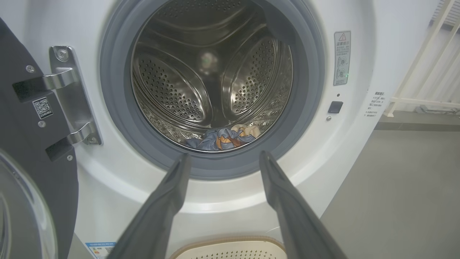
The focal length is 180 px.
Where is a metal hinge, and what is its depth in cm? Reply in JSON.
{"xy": [63, 82], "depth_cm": 19.1}
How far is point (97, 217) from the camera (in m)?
0.312
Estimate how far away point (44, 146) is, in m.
0.175
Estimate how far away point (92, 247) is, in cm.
35.6
